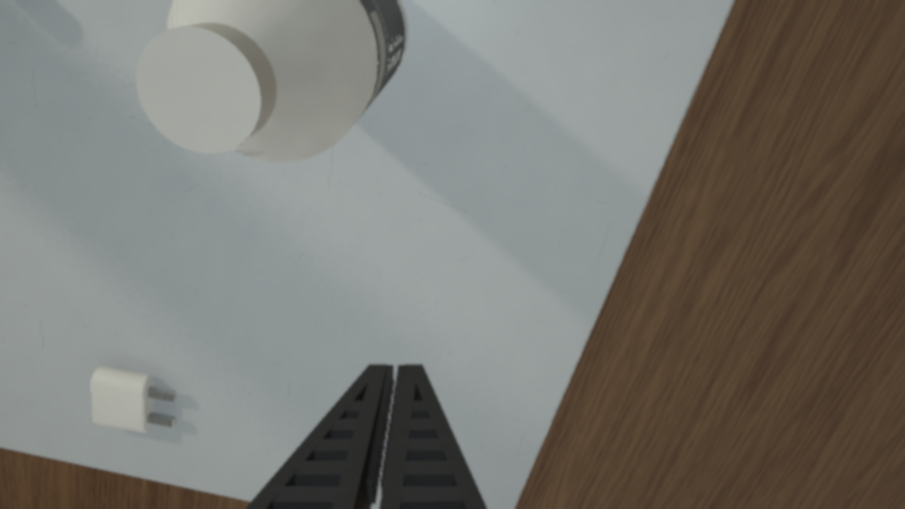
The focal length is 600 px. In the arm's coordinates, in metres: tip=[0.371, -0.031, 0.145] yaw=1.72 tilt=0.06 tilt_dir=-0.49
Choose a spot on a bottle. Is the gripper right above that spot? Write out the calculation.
Bottle: at (236, 81)
Where the gripper would land: (445, 123)
Gap right in the image ≈ -0.042 m
Gap up in the image ≈ 0.049 m
Image right, in the arm's axes = (cos(yaw), sin(yaw)) = (cos(1.72), sin(1.72)) = (-0.149, 0.989)
Image up, in the arm's axes = (-sin(yaw), cos(yaw)) = (-0.989, -0.149)
Move = gap right × image right + gap up × image up = -0.042 × (-0.149, 0.989) + 0.049 × (-0.989, -0.149) = (-0.042, -0.049) m
Target = tip + move = (0.371, -0.031) + (-0.042, -0.049) = (0.329, -0.080) m
Length of the move = √((-0.042)² + (-0.049)²) = 0.065 m
Lined up (within 0.02 m)? 0.065 ≥ 0.02, so no
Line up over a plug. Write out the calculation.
Plug: at (127, 400)
Where the gripper would land: (445, 123)
Gap right in the image ≈ -0.208 m
Gap up in the image ≈ -0.179 m
Image right, in the arm's axes = (cos(yaw), sin(yaw)) = (cos(1.72), sin(1.72)) = (-0.149, 0.989)
Image up, in the arm's axes = (-sin(yaw), cos(yaw)) = (-0.989, -0.149)
Move = gap right × image right + gap up × image up = -0.208 × (-0.149, 0.989) + (-0.179) × (-0.989, -0.149) = (0.208, -0.179) m
Target = tip + move = (0.371, -0.031) + (0.208, -0.179) = (0.579, -0.210) m
Length of the move = √(0.208² + (-0.179)²) = 0.274 m
Lined up before moving (within 0.02 m)? 0.274 ≥ 0.02, so no
